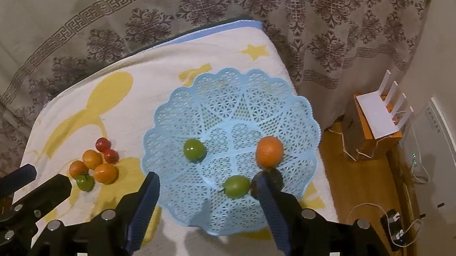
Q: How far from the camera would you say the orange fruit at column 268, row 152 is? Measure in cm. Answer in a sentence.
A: The camera is separated from the orange fruit at column 268, row 152 by 21.8 centimetres.
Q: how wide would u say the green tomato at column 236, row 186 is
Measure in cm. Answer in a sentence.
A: The true width of the green tomato at column 236, row 186 is 3.2 centimetres.
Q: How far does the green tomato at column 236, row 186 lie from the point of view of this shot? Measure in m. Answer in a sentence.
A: Seen from the camera, the green tomato at column 236, row 186 lies at a depth of 0.219 metres.
